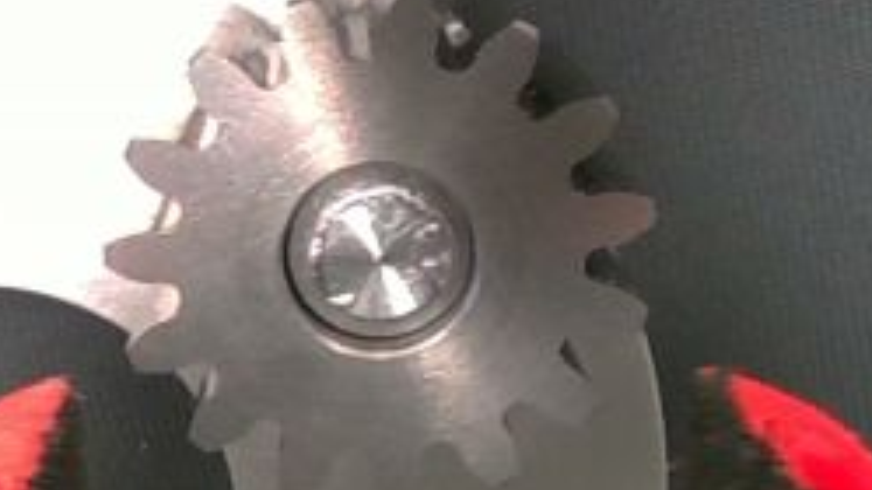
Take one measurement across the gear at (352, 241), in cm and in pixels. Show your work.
Physical size ≈ 3.7 cm
Edges: (167, 208), (615, 288)
Apparent size = sqrt((615 - 167)^2 + (288 - 208)^2) = 455 px
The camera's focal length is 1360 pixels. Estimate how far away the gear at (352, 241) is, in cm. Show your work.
Depth = focal length * physical size / apparent size = 1360 * 3.7 / 455 = 11.1 cm
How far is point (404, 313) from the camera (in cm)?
10.6
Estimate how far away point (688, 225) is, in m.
0.14
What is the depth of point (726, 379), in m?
0.09
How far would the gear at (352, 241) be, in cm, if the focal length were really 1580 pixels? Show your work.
Depth = focal length * physical size / apparent size = 1580 * 3.7 / 455 = 12.8 cm
